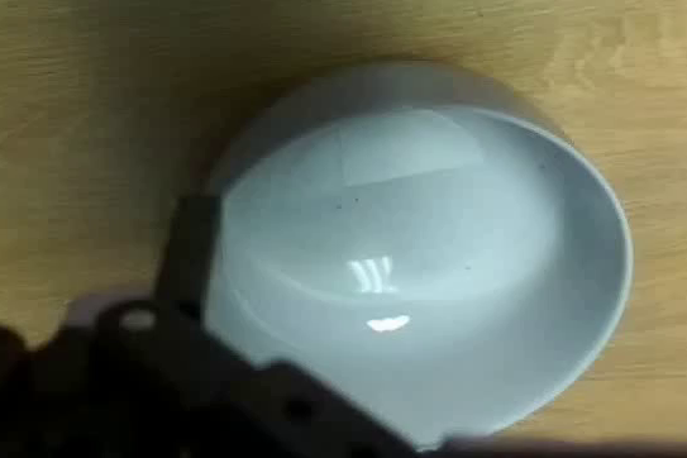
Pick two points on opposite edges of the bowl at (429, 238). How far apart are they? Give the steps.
Physical span ≈ 17.4 cm
Edges: (229, 148), (607, 340)
Span in the image = sqrt((607 - 229)^2 + (340 - 148)^2) = 424 px
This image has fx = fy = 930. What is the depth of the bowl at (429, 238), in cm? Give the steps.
Distance from the camera = focal length * physical span / span in the image = 930 * 17.4 / 424 = 38.2 cm
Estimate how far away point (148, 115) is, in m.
0.385
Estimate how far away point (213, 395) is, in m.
0.094
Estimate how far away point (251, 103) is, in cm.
38.5
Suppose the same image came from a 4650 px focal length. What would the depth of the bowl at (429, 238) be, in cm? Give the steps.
Distance from the camera = focal length * physical span / span in the image = 4650 * 17.4 / 424 = 190.8 cm
